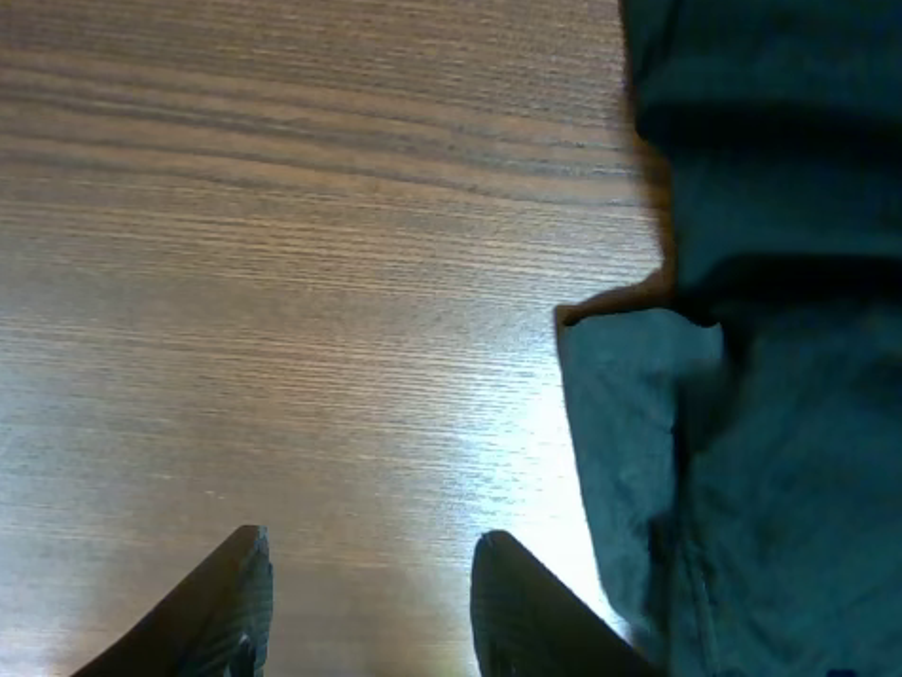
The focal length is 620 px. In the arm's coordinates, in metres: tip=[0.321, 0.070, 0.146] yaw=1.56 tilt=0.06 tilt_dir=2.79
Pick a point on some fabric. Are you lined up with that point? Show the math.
Fabric: pixel (777, 429)
Going straight down, the gripper lands at: (363, 277)
Offset right in the picture ~ 0.157 m
Offset up in the picture ~ -0.049 m
Picture right, in the arm's axes = (cos(yaw), sin(yaw)) = (cos(1.56), sin(1.56)) = (0.011, 1.000)
Picture up, in the arm's axes = (-sin(yaw), cos(yaw)) = (-1.000, 0.011)
Move = offset right * picture right + offset up * picture up = 0.157 * (0.011, 1.000) + (-0.049) * (-1.000, 0.011) = (0.051, 0.156) m
Target = tip + move = (0.321, 0.070) + (0.051, 0.156) = (0.372, 0.226) m
Length of the move = sqrt(0.051**2 + 0.156**2) = 0.164 m
Lined up (within 0.02 m)? 0.164 >= 0.02, so no
